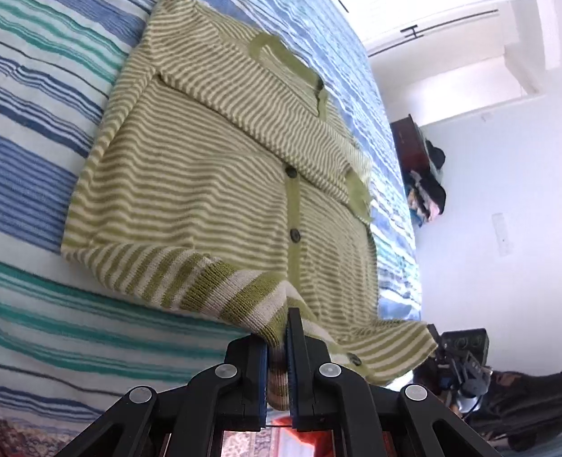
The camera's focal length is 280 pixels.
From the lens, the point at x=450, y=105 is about 90.2 in away.
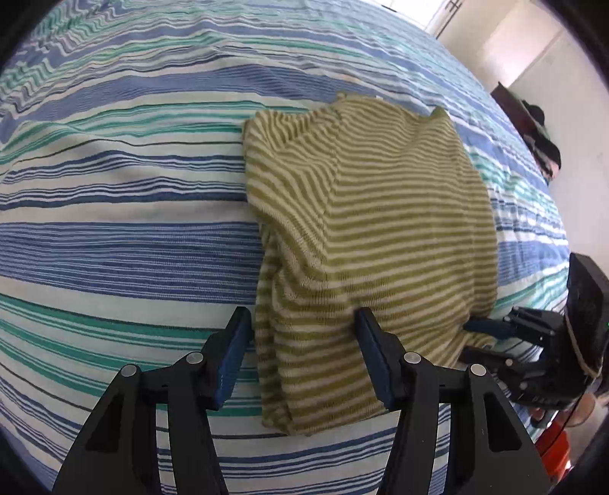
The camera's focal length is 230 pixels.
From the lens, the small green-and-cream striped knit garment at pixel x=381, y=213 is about 5.8 in away.
